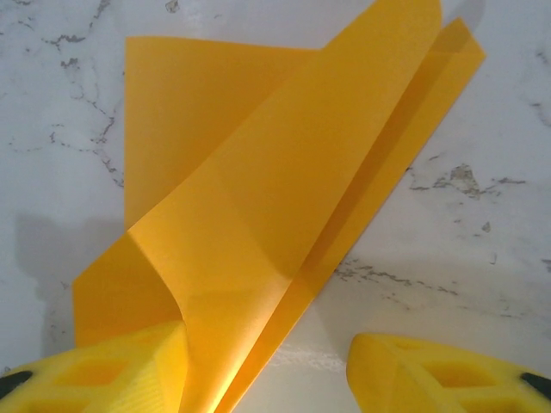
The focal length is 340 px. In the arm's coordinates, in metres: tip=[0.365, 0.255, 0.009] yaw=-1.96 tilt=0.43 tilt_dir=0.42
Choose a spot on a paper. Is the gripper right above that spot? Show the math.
Paper: pixel (251, 139)
Going straight down, the gripper lands at: (278, 337)
Error right in the picture: about -0.006 m
Error up in the picture: about 0.054 m
Picture right, in the arm's axes = (cos(yaw), sin(yaw)) = (cos(-1.96), sin(-1.96)) = (-0.379, -0.925)
Picture up, in the arm's axes = (-sin(yaw), cos(yaw)) = (0.925, -0.379)
Move = error right * picture right + error up * picture up = -0.006 * (-0.379, -0.925) + 0.054 * (0.925, -0.379) = (0.052, -0.015) m
New position = tip + move = (0.365, 0.255) + (0.052, -0.015) = (0.417, 0.240) m
Length of the move = sqrt(0.052^2 + (-0.015)^2) = 0.054 m
Lined up (within 0.02 m)? 0.054 >= 0.02, so no
